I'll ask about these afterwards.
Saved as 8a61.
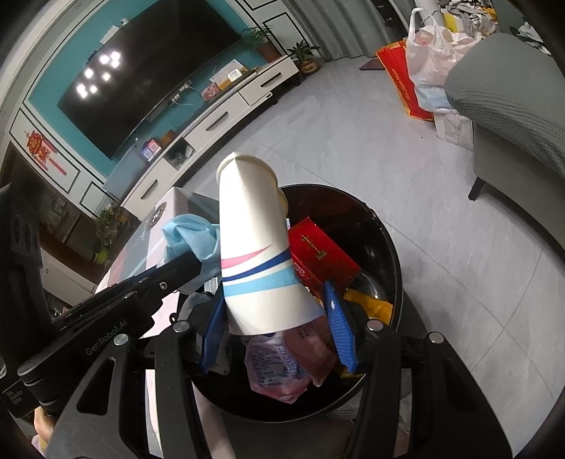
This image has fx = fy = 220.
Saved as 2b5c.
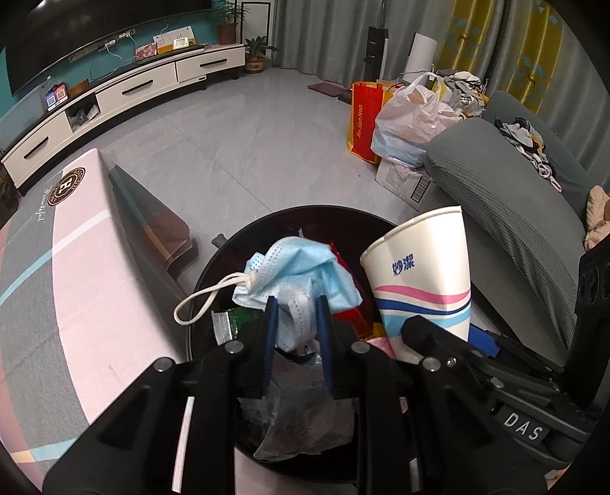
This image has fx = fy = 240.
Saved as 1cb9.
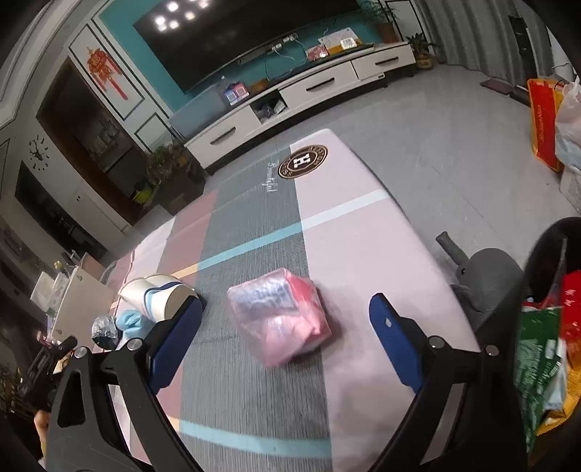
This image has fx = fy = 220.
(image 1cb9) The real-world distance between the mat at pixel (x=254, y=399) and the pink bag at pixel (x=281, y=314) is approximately 92 millimetres.
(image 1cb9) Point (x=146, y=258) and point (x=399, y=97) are 1674 millimetres apart.
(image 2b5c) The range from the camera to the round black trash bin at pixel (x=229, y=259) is 173 millimetres.
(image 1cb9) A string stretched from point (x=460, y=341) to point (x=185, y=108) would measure 1911 millimetres.
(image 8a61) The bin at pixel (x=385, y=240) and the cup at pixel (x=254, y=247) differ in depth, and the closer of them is the cup.
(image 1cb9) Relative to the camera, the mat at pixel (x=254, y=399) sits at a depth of 141 millimetres.
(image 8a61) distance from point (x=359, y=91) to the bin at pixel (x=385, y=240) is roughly 1413 millimetres
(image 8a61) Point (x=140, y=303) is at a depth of 84 millimetres.
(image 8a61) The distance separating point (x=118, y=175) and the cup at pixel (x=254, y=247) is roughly 2083 millimetres.
